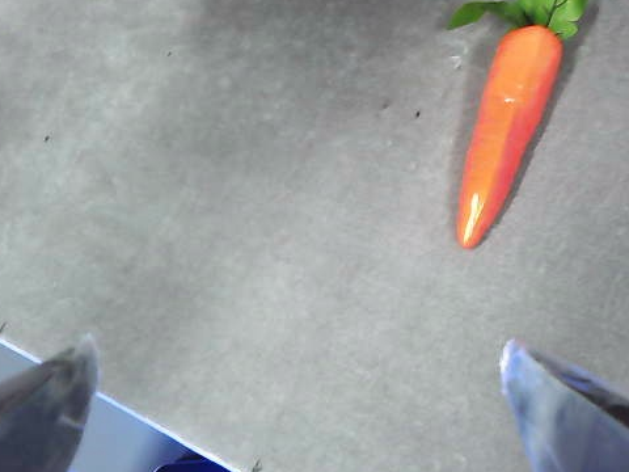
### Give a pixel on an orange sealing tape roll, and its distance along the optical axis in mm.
not visible

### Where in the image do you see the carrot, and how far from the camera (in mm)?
column 507, row 129, 348 mm

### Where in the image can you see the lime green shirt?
not in view

